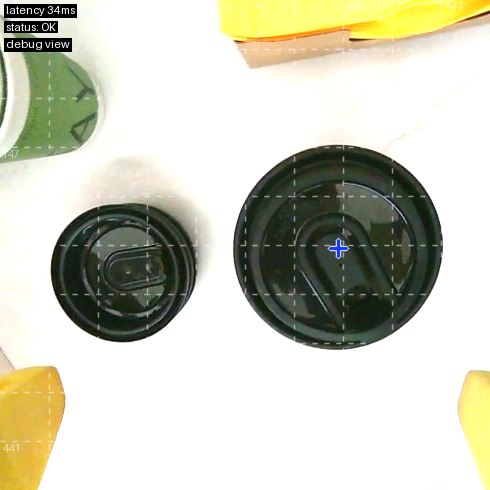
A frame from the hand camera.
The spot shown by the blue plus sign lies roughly 3.1 inches from the fingertips.
